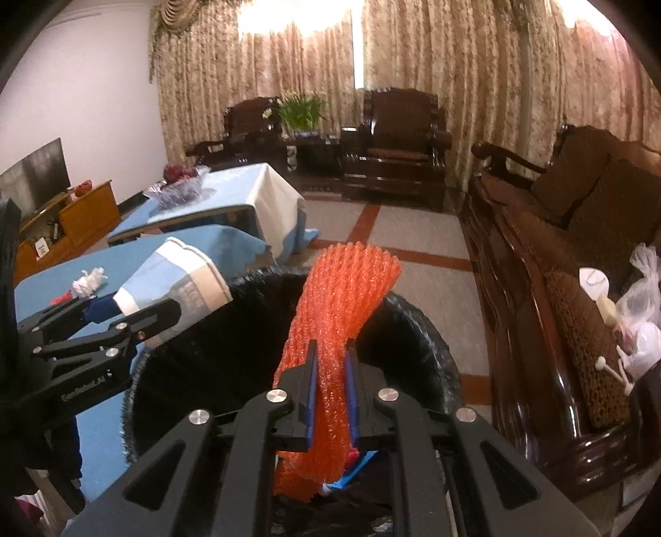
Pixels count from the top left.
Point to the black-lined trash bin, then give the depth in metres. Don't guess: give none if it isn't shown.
(413, 326), 0.25m
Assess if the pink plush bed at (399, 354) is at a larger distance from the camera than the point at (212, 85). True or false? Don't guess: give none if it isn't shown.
none
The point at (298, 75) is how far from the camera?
about 2.02m
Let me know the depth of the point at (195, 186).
about 0.72m
